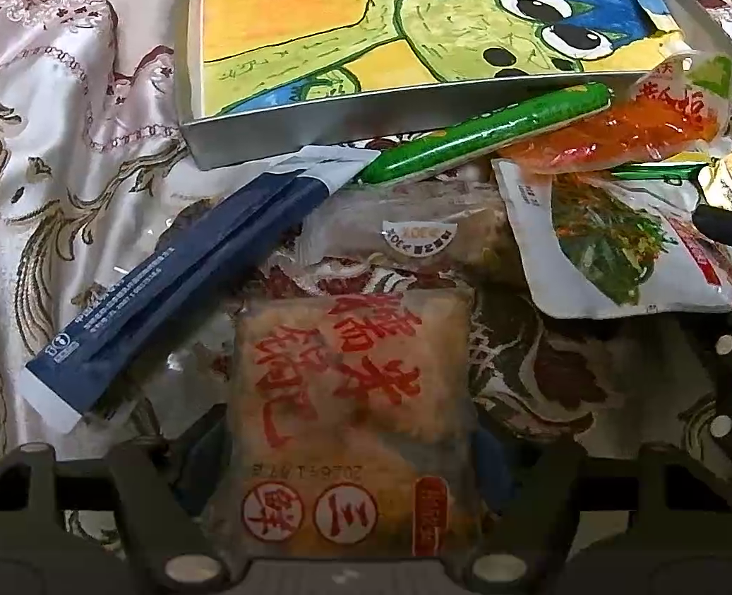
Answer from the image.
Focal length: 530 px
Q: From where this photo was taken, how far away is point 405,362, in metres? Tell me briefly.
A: The distance from the camera to point 405,362 is 0.142 metres.
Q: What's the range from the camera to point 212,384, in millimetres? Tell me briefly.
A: Measured from the camera, point 212,384 is 172 millimetres away.
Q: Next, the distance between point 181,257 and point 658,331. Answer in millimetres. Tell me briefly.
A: The distance from point 181,257 to point 658,331 is 181 millimetres.
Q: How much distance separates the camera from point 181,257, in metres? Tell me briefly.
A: Looking through the camera, point 181,257 is about 0.183 metres away.
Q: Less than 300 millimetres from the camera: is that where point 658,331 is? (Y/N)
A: Y.
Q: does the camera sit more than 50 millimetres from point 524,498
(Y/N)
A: Y.
